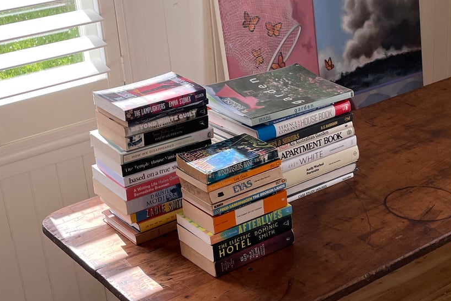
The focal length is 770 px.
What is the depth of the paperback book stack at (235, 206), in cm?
152.8
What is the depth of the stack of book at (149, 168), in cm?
163.2
